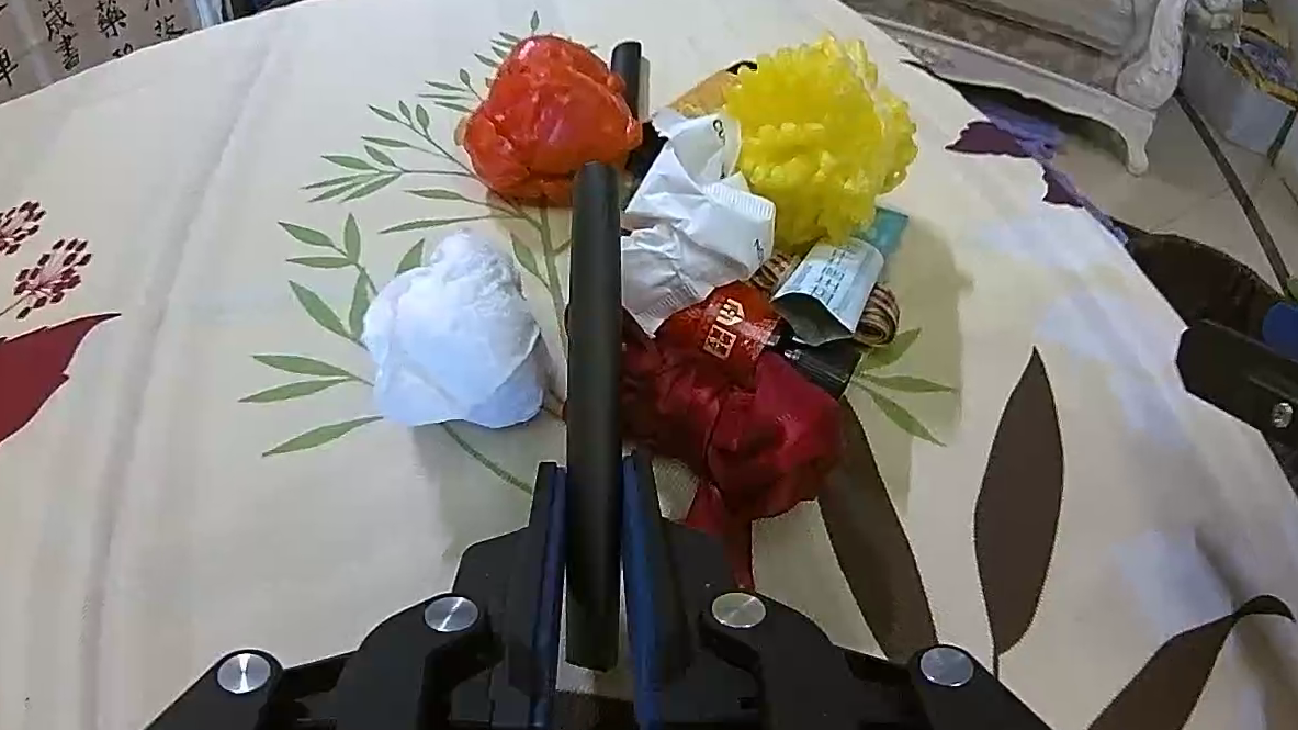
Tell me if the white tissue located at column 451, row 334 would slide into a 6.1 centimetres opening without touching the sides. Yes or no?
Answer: yes
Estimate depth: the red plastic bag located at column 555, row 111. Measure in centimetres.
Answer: 19.0 centimetres
